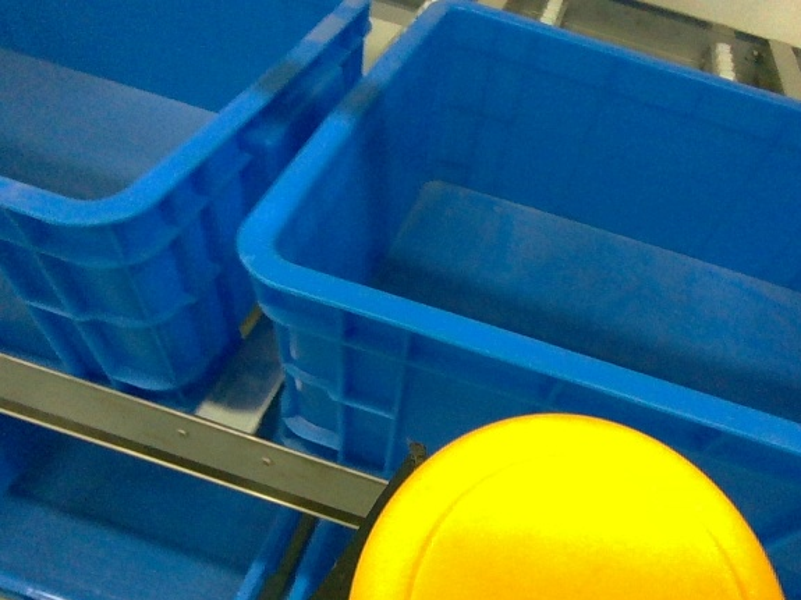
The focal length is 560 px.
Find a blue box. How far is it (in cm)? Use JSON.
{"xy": [146, 128], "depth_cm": 50.8}
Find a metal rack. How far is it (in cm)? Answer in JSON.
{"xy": [212, 444], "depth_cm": 34.3}
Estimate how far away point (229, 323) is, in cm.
35.5
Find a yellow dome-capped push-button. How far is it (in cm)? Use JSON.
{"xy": [555, 542], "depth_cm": 7.4}
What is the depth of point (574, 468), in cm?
7.6
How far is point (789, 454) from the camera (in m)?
0.209
